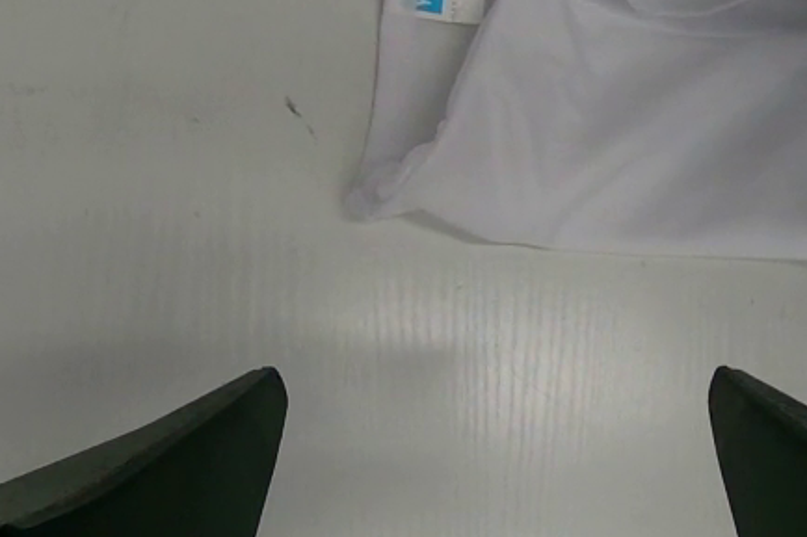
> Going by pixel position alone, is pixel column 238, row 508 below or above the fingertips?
below
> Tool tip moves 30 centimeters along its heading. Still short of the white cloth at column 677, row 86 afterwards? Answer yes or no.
no
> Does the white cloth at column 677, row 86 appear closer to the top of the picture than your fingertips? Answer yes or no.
yes
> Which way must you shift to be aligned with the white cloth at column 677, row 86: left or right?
right
